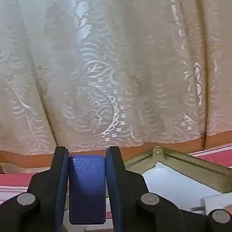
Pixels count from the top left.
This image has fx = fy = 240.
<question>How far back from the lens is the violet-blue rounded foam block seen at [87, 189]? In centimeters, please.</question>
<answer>Roughly 11.2 cm</answer>
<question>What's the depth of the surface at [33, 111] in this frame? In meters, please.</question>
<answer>Roughly 0.392 m</answer>
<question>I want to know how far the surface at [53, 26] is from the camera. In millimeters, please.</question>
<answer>Roughly 355 mm</answer>
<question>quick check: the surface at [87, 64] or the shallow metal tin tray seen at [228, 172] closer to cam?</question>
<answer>The shallow metal tin tray seen at [228, 172]</answer>
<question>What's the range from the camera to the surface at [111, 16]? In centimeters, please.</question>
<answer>Roughly 34.7 cm</answer>
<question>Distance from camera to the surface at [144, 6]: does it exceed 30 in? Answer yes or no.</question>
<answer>No</answer>
